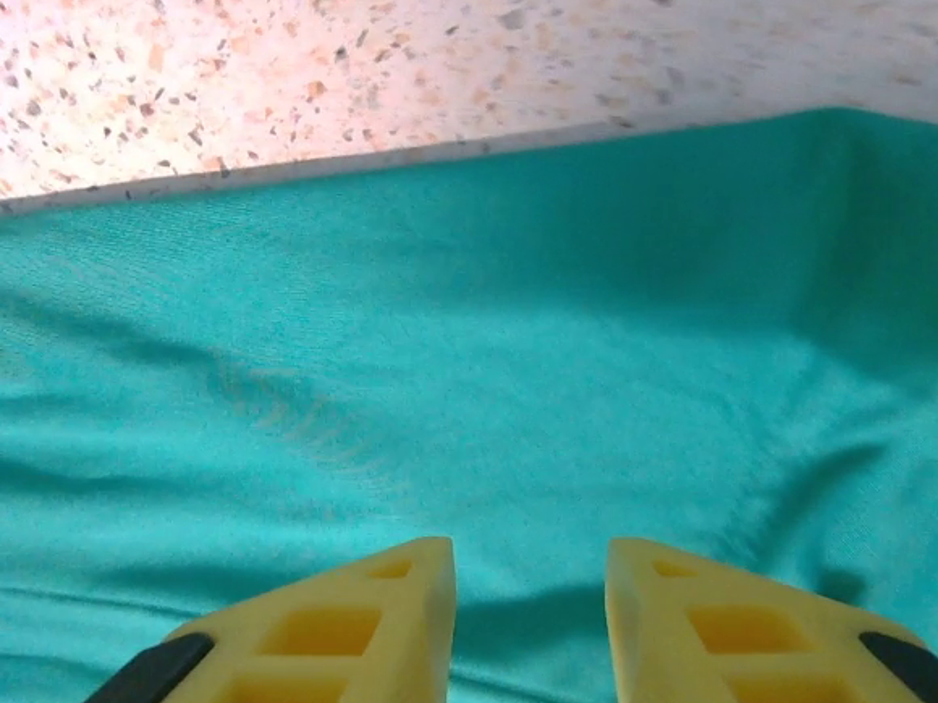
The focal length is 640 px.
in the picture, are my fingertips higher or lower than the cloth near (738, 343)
Lower

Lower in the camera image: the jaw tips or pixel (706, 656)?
Pixel (706, 656)

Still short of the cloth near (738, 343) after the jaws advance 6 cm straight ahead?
No

